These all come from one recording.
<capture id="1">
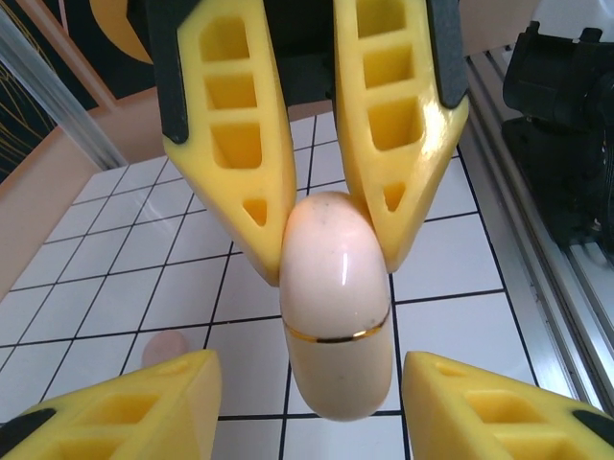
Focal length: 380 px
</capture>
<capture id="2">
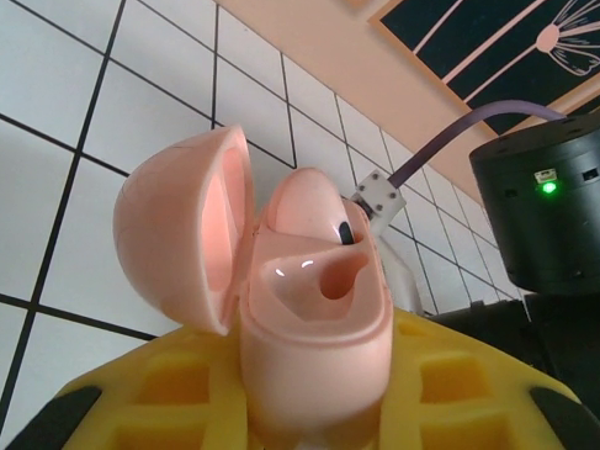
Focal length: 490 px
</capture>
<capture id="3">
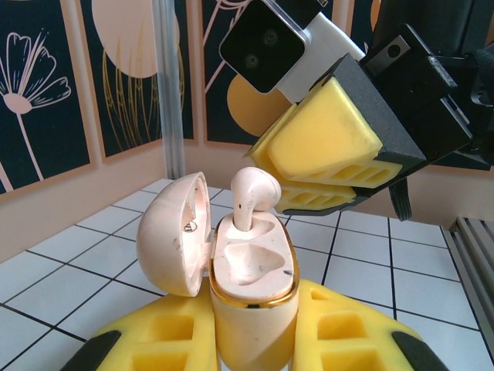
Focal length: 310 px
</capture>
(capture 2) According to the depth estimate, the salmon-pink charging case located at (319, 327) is 6 cm from the camera.
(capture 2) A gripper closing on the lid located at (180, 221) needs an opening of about 2 cm.
